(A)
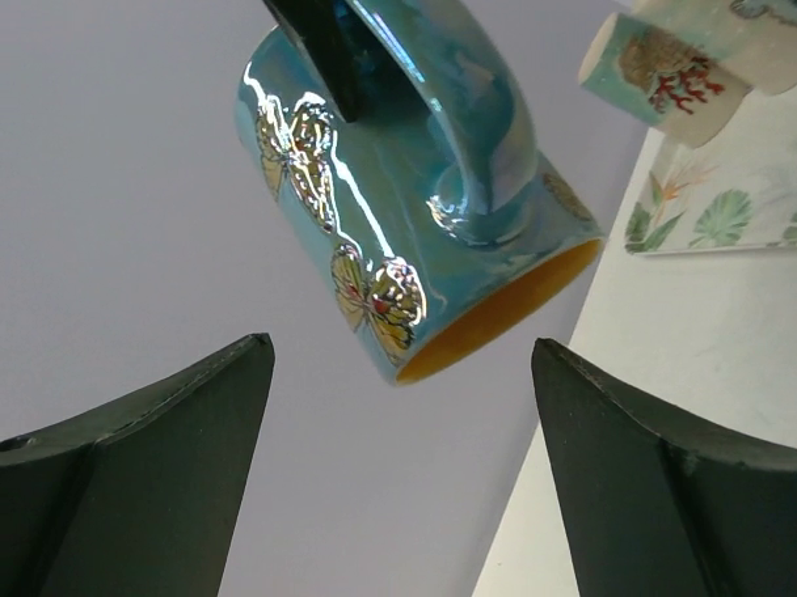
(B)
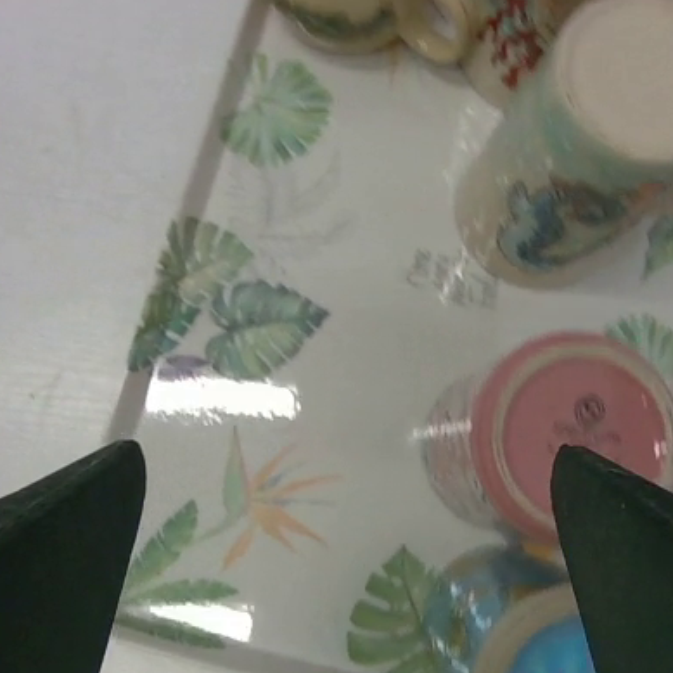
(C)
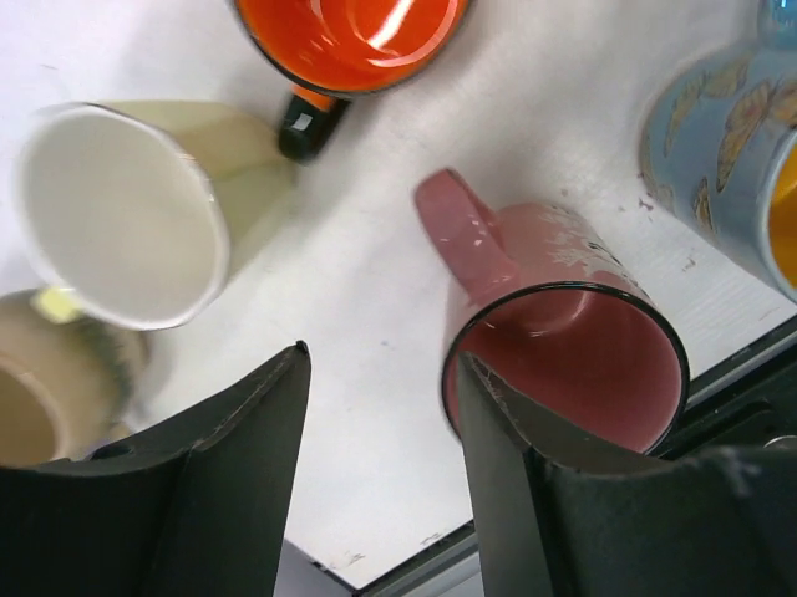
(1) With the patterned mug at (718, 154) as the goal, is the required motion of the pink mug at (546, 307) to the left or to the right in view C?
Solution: right
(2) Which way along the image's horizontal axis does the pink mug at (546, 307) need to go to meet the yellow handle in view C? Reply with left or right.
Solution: left
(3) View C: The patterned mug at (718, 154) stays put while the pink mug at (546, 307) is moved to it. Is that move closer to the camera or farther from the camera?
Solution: closer
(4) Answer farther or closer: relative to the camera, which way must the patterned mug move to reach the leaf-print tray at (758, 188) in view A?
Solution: farther
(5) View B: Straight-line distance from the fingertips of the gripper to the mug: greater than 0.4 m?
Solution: no
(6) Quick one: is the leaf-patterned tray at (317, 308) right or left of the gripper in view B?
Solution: left
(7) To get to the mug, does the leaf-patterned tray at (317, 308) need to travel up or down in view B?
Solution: up
